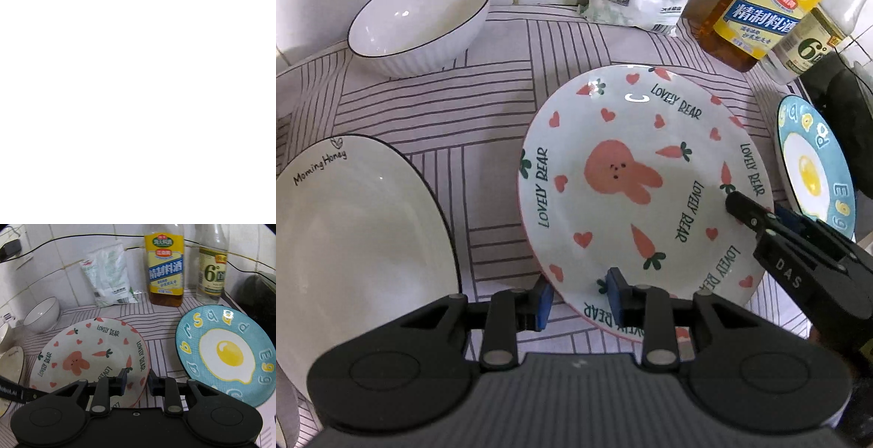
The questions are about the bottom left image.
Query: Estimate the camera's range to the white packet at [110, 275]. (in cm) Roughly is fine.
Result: 25 cm
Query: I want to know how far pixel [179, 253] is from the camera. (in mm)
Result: 181 mm
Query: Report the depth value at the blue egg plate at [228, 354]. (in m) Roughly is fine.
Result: 0.17 m
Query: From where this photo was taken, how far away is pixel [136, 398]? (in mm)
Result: 126 mm
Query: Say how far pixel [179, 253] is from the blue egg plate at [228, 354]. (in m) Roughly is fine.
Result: 0.20 m
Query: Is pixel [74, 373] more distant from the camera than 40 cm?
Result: No
